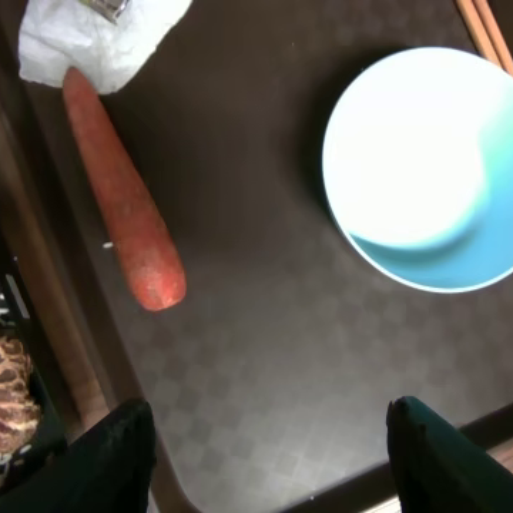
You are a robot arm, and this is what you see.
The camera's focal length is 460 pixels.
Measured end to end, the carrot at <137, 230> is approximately 0.136 meters.
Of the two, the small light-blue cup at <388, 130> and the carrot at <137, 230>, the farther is the small light-blue cup.
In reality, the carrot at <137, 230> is 0.023 meters wide.
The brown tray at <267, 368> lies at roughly 0.252 meters from the camera.
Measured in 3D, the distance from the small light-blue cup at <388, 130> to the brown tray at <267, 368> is 0.150 meters.
